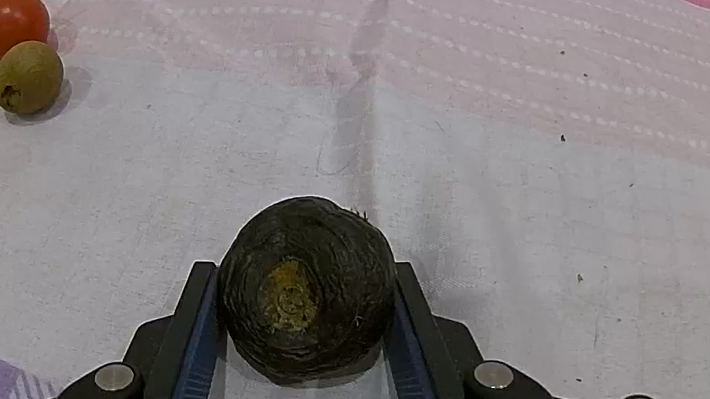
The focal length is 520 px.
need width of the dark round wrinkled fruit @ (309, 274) 38 millimeters
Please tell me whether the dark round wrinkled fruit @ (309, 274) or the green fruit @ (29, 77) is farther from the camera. the green fruit
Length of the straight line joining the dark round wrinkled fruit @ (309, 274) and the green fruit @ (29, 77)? 115 millimeters
